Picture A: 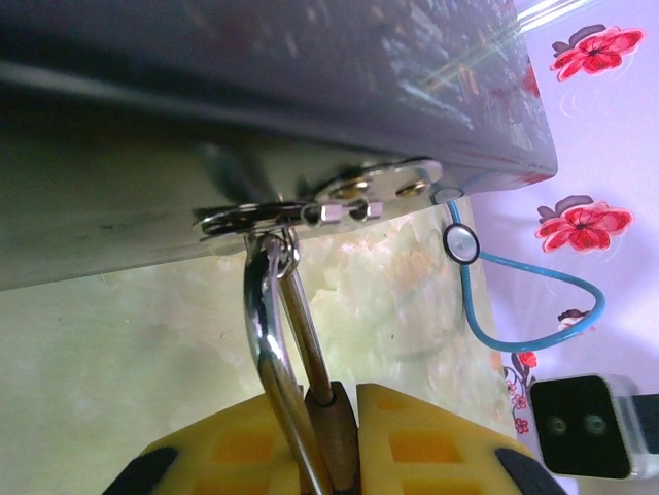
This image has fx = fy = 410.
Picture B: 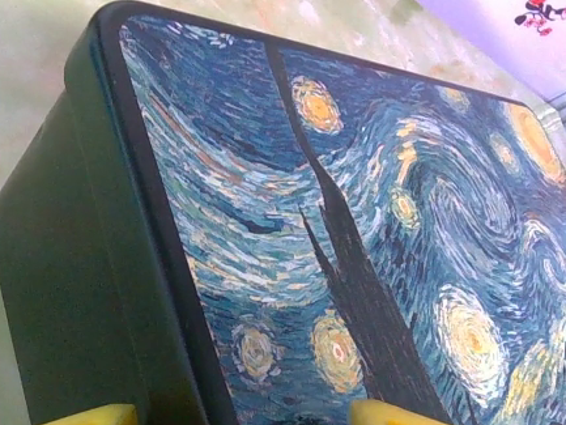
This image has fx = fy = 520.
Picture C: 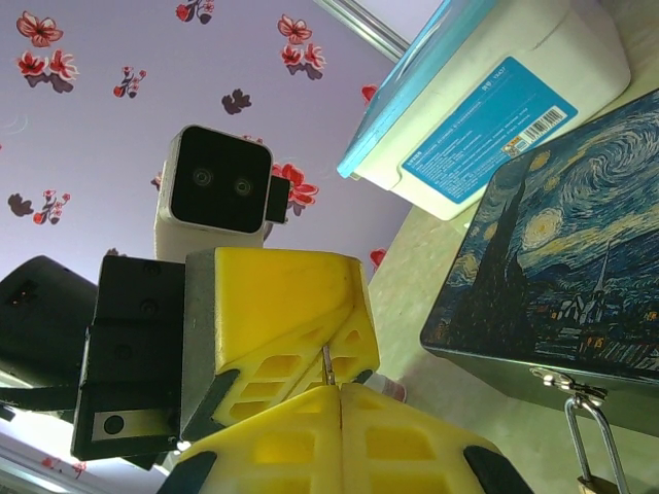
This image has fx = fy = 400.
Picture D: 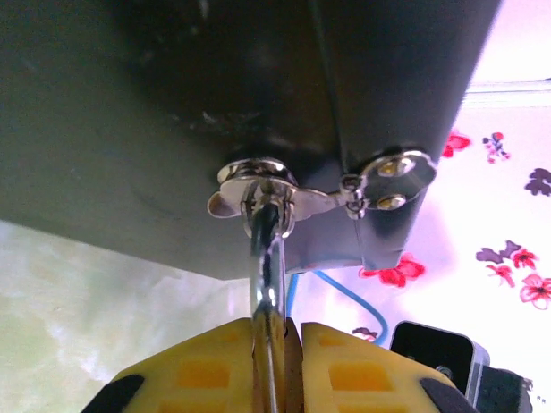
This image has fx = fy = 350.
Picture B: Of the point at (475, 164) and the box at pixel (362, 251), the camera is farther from the point at (475, 164).
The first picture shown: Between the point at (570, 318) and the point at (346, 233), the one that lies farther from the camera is the point at (570, 318).
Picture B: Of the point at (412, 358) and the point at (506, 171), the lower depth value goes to the point at (412, 358).
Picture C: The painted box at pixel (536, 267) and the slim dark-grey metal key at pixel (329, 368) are 18.1 cm apart.
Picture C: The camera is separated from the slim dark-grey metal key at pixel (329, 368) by 10.6 cm.
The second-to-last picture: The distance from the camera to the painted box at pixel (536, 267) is 23.8 cm.
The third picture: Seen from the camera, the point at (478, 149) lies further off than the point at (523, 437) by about 19.8 cm.
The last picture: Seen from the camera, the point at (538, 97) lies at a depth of 67.9 cm.
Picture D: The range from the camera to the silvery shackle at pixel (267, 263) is 6.5 cm.
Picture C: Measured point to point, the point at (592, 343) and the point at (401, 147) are 36.9 cm apart.
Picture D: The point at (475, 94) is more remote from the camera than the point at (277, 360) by 64.3 cm.
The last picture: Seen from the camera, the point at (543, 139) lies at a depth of 66.3 cm.
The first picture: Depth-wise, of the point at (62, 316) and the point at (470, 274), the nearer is the point at (62, 316).
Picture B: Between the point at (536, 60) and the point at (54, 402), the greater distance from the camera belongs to the point at (536, 60).
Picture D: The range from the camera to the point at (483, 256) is 61.5 cm.
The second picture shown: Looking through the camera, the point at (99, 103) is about 9.1 cm away.
